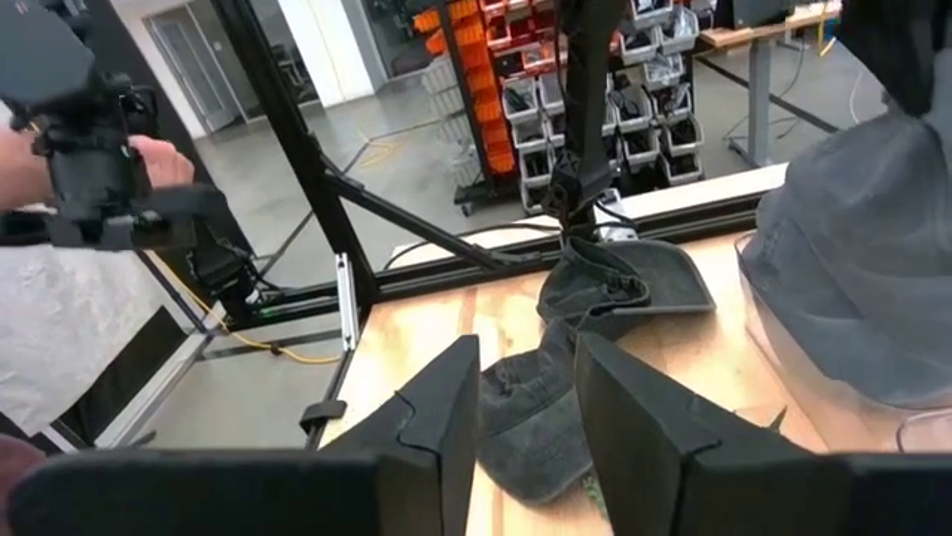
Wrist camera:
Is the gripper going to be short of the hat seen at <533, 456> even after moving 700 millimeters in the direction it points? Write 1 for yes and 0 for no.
0
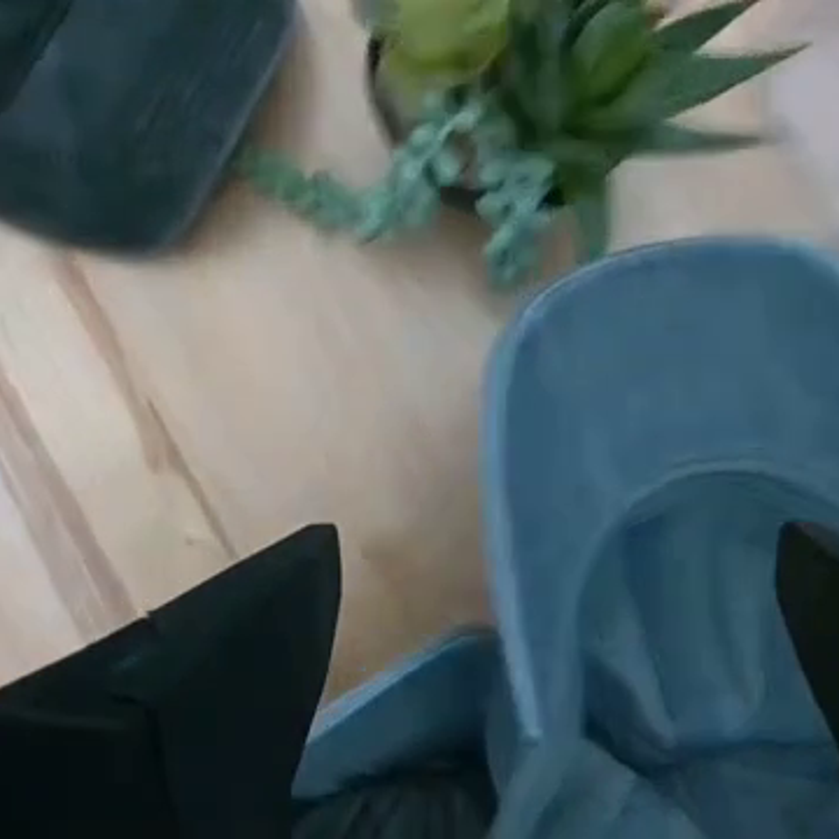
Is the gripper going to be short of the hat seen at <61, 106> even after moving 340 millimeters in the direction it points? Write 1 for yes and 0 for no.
0
